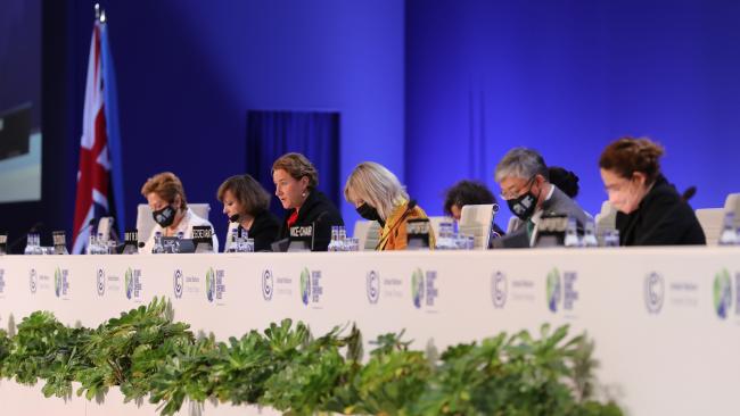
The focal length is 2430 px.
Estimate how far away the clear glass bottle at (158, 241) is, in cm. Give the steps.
Edges: (157, 231), (157, 253)
Physical size: about 9.2 cm
Size in pixels = 253 - 231 = 22 px
Distance from the camera = focal length * physical size / size in pixels = 2430 * 9.2 / 22 = 1016.2 cm
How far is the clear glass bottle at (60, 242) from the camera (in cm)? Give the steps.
Edges: (58, 230), (61, 254)
Physical size: about 11.2 cm
Size in pixels = sqrt((61 - 58)^2 + (254 - 230)^2) = 24 px
Distance from the camera = focal length * physical size / size in pixels = 2430 * 11.2 / 24 = 1134.0 cm
